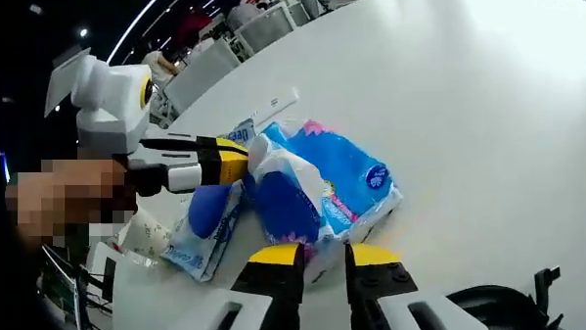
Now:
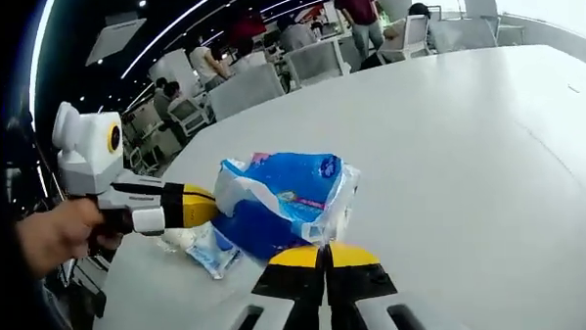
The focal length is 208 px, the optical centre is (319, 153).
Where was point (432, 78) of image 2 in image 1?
[398, 3]
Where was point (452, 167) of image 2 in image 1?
[461, 55]
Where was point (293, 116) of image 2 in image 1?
[257, 72]
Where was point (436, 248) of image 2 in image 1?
[497, 131]
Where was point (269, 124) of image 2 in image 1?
[233, 90]
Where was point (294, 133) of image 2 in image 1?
[262, 84]
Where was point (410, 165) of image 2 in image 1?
[412, 62]
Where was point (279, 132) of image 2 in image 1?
[245, 91]
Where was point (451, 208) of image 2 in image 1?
[485, 87]
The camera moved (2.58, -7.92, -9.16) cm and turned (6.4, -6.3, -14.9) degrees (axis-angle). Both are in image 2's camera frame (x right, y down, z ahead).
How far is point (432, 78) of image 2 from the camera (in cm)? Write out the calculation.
Same point in image 1: (398, 3)
Lens distortion: too large to triangulate
Estimated depth: about 59.2 cm
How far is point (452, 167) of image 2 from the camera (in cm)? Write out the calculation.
Same point in image 1: (461, 55)
Lens distortion: too large to triangulate
Estimated depth: about 29.3 cm
